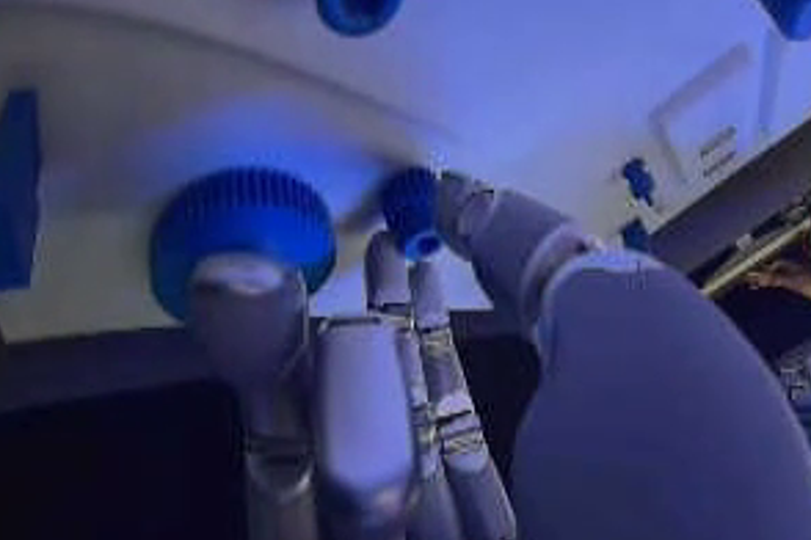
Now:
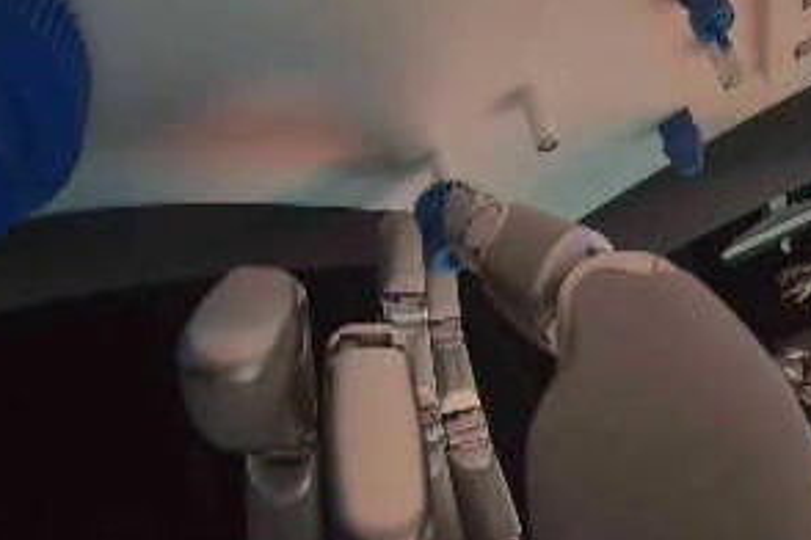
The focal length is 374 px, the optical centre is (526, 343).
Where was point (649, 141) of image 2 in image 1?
[614, 242]
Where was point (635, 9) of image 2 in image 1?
[598, 188]
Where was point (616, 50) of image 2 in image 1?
[588, 207]
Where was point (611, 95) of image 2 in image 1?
[586, 227]
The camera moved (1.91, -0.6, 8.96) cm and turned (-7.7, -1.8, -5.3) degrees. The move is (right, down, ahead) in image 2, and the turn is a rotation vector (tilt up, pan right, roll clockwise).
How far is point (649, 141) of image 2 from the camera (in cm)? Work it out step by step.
In image 1: (614, 242)
Lens distortion: too large to triangulate
Estimated depth ≈ 19.3 cm
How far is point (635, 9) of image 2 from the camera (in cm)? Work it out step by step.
In image 1: (598, 188)
Lens distortion: too large to triangulate
Estimated depth ≈ 9.8 cm
